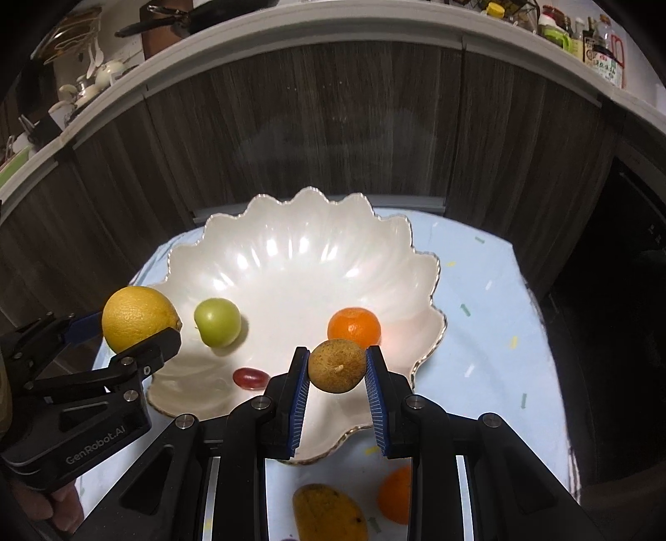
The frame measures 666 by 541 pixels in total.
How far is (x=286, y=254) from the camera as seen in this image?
0.303 m

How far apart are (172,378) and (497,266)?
1.213 feet

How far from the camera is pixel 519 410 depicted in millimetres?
167

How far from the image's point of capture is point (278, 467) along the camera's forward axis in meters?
0.168

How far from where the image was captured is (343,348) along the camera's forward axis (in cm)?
11.1

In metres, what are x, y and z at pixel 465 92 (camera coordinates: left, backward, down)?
(-0.216, -0.296, -0.326)

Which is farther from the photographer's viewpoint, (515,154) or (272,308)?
(515,154)

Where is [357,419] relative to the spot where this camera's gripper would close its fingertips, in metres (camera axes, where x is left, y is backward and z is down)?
(-0.013, -0.024, 0.051)

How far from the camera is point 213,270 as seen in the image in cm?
28.0

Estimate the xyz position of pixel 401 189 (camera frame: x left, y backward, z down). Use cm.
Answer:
(-12.8, -47.2, -19.2)

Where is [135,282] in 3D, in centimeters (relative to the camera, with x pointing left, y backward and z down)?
(32.2, -31.9, -0.7)

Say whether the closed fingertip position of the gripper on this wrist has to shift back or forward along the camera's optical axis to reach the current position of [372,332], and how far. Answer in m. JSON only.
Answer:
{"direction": "forward", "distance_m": 0.073}

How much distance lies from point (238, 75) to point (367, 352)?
0.466 m

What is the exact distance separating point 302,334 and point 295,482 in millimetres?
140

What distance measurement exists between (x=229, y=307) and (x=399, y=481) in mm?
203

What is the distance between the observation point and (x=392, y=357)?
20.0cm

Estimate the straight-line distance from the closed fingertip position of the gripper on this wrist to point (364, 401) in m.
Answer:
0.073

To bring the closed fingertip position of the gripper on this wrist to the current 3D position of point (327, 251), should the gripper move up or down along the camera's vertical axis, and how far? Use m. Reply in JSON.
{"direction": "up", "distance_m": 0.077}

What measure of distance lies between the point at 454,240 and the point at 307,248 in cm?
19.1

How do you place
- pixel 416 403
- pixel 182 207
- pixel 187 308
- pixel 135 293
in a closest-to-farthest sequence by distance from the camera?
pixel 416 403
pixel 135 293
pixel 187 308
pixel 182 207

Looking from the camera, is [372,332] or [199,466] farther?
[372,332]

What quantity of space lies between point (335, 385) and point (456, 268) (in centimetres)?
23.9

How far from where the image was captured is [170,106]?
32.6cm

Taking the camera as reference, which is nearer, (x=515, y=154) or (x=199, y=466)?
(x=199, y=466)

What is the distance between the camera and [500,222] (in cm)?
49.3

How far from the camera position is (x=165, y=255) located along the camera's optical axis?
0.351 m

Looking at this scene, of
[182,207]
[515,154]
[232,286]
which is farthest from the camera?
[182,207]
